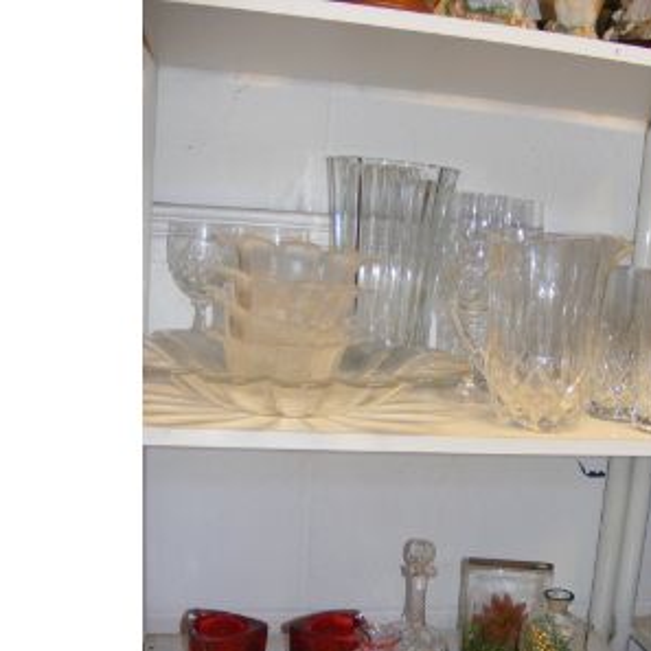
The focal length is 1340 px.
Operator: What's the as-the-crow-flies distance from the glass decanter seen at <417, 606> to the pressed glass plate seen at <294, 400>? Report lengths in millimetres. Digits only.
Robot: 351
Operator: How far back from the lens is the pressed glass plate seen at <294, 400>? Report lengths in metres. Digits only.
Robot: 1.223
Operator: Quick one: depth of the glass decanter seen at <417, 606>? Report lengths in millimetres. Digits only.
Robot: 1473
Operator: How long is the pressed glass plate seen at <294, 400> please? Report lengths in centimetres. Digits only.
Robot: 29.5
